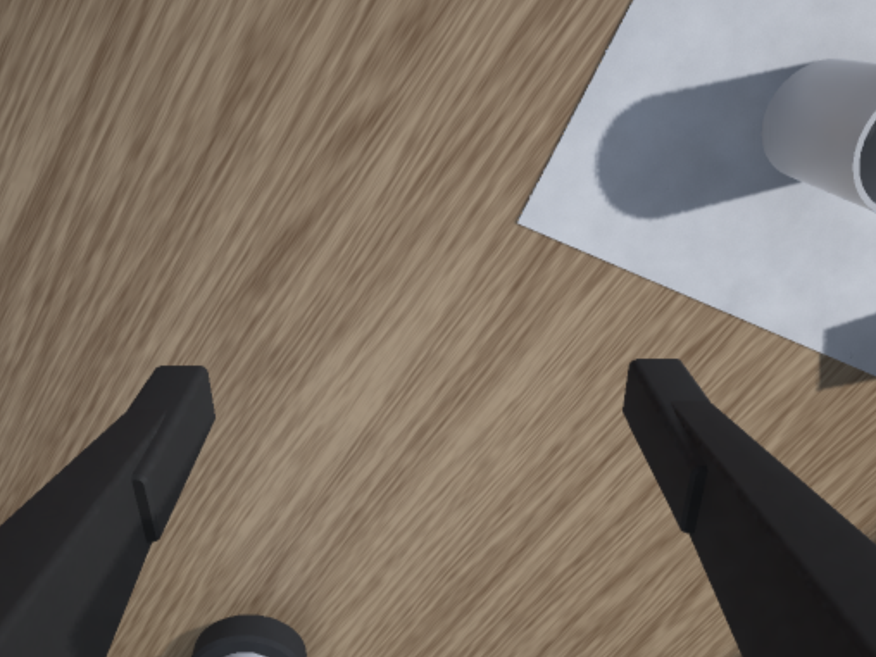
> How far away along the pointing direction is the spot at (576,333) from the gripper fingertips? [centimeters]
27.8 centimeters
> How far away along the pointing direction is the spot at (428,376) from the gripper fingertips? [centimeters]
27.3 centimeters
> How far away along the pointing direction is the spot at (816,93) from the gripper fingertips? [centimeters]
25.1 centimeters
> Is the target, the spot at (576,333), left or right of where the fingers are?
Right
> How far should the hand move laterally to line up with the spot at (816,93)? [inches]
8.3 inches to the right
